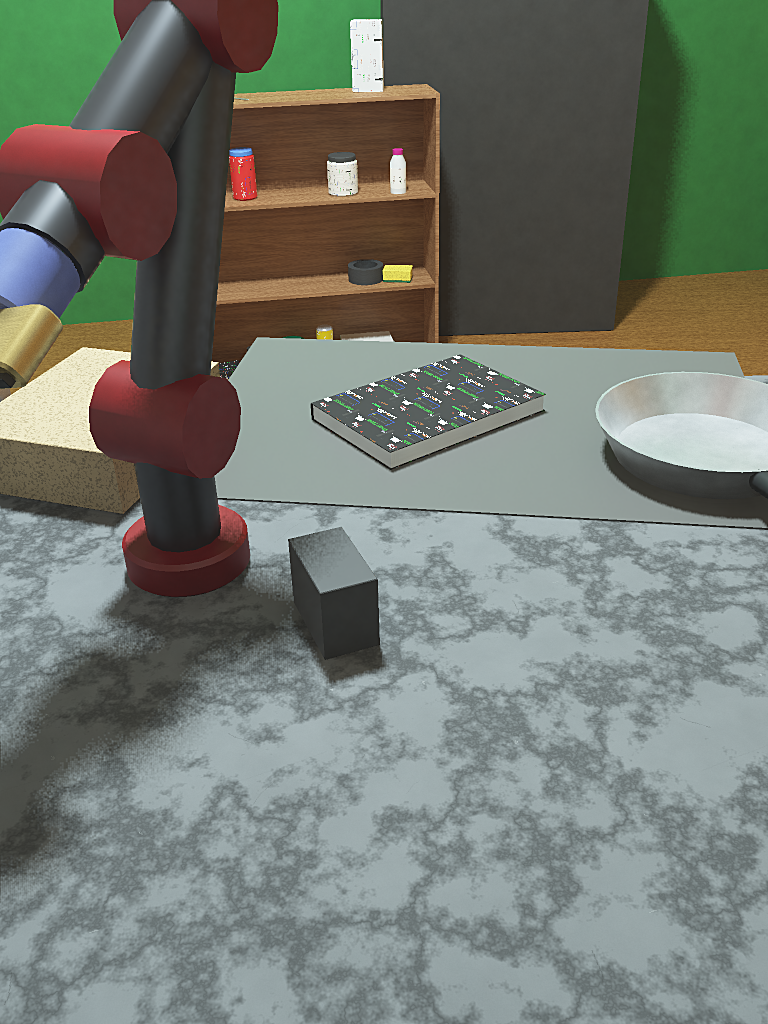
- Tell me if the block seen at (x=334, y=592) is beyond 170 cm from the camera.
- no
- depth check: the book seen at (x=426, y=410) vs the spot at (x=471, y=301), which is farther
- the spot at (x=471, y=301)
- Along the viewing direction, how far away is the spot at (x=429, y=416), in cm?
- approx. 110.4 cm
